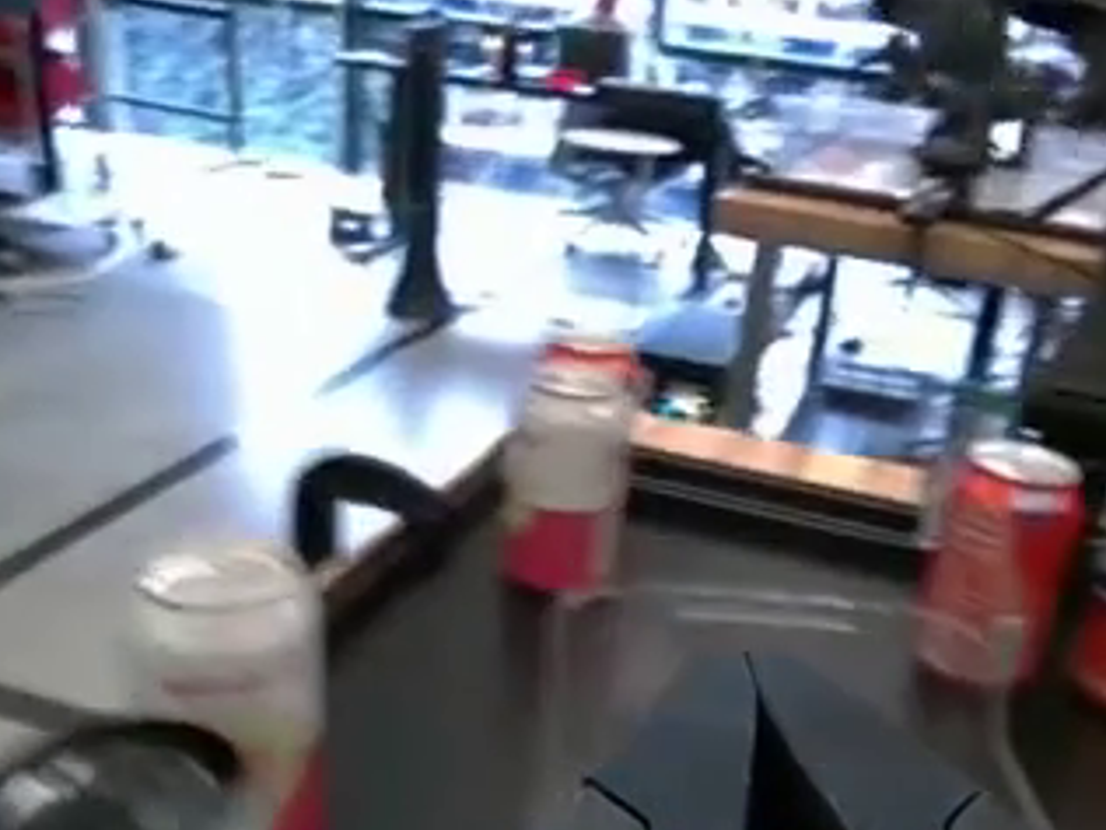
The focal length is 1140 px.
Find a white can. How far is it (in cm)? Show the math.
Position in the image: (229, 618)
Edge pixels: (131, 682), (323, 682)
Size in the image = 323 - 131 = 192 px
Real size ≈ 6.4 cm
Distance from the camera = focal length * real size / size in the image = 1140 * 6.4 / 192 = 38.0 cm
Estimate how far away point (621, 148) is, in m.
3.708
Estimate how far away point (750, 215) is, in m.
2.043
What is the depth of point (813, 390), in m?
3.112
